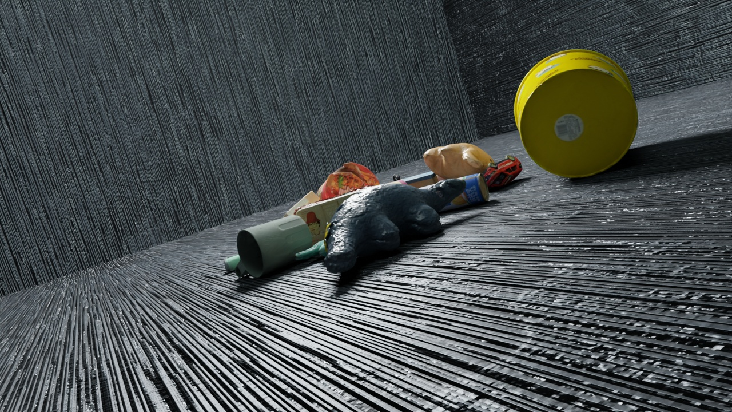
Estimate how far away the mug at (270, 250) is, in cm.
91.3
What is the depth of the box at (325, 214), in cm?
98.9
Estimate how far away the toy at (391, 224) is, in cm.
79.9
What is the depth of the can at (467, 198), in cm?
97.1
